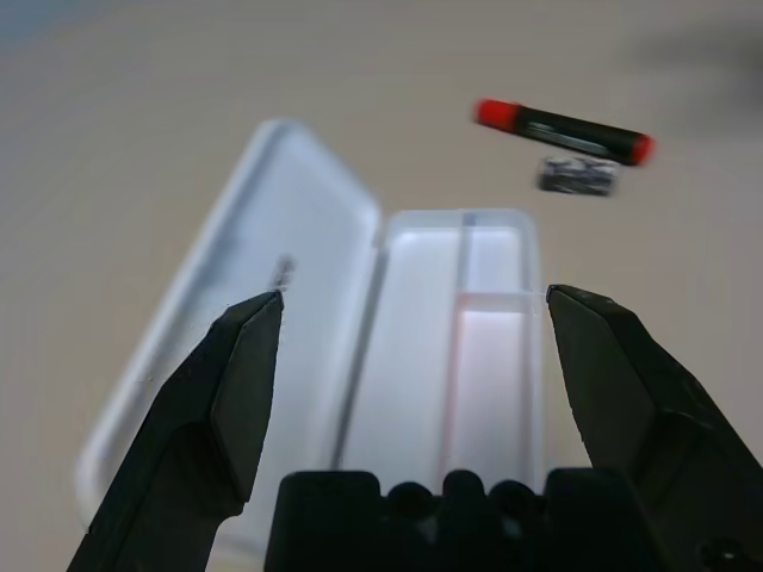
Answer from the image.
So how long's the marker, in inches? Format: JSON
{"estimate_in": 4.7}
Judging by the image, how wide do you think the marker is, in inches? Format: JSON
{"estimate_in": 0.8}
